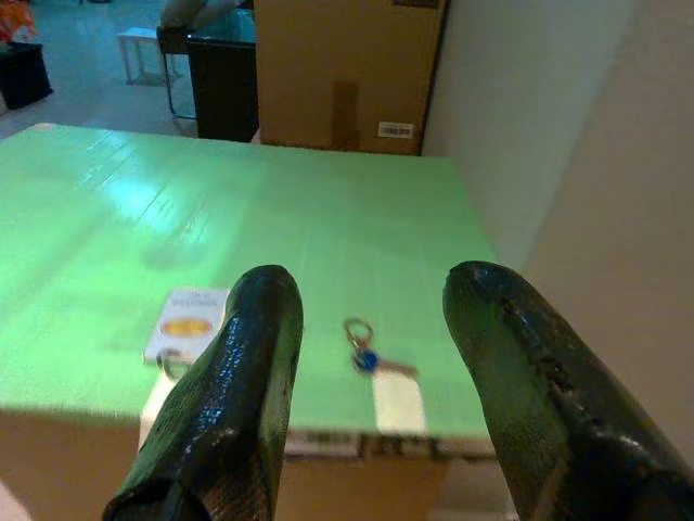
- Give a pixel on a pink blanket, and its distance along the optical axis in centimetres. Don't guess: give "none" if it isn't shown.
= none
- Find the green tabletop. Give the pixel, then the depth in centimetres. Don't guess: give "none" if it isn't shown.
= column 218, row 217, 47.3 cm
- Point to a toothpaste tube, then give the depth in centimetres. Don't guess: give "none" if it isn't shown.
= none
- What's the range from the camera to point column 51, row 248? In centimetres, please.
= 40.6
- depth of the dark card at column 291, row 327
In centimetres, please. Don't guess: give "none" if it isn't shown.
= none
